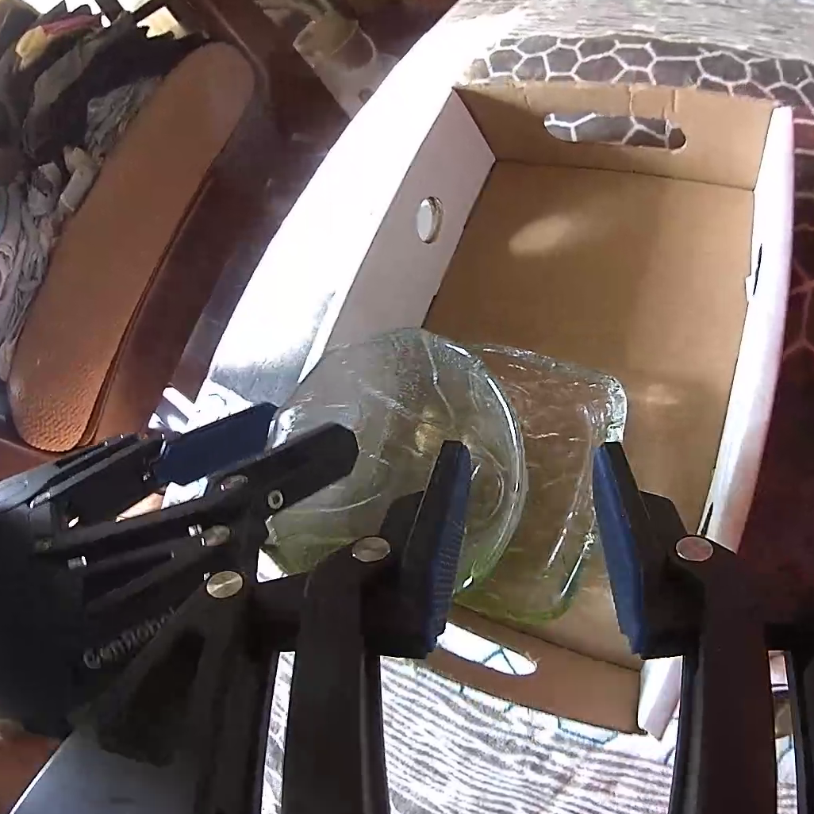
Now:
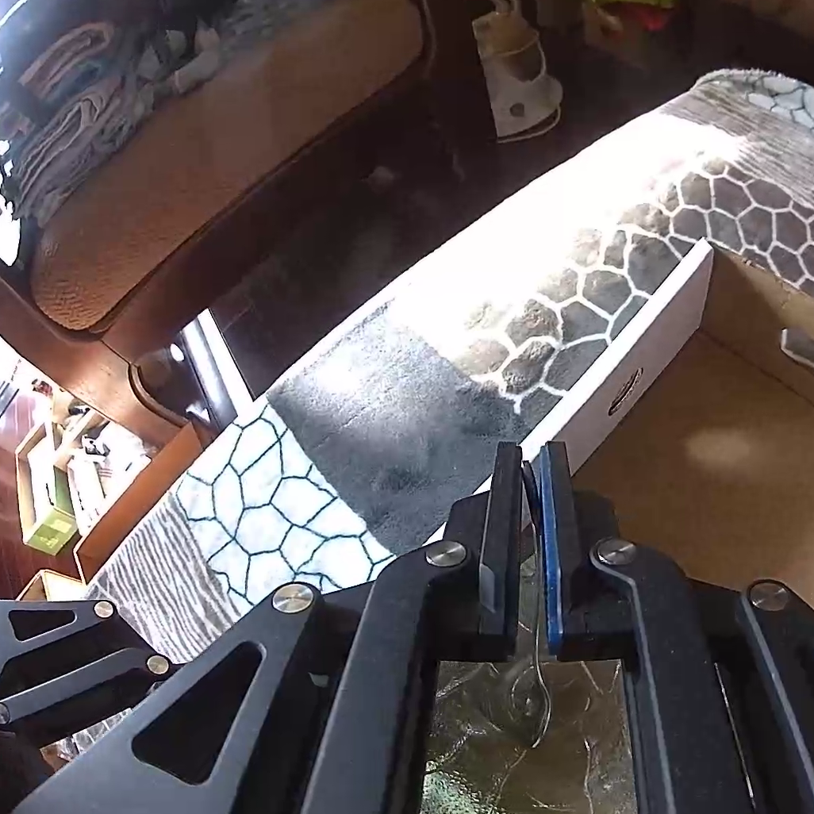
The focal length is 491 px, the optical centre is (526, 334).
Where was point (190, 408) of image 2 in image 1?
hidden
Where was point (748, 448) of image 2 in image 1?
[569, 223]
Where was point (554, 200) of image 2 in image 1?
[370, 130]
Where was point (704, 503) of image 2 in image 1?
[543, 279]
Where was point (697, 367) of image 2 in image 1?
[505, 186]
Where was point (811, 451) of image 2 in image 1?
[626, 203]
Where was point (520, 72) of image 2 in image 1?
[355, 62]
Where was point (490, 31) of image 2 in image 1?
[312, 38]
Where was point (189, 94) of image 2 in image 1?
[79, 209]
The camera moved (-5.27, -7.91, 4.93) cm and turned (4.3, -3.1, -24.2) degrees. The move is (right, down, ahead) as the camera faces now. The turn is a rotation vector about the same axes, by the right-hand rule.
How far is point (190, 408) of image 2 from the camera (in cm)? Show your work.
Same point in image 1: hidden, so can't triangulate
Depth ~ 76.1 cm
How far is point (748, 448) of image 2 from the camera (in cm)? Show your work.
Same point in image 1: (569, 223)
Lens distortion: too large to triangulate
Depth ~ 21.6 cm
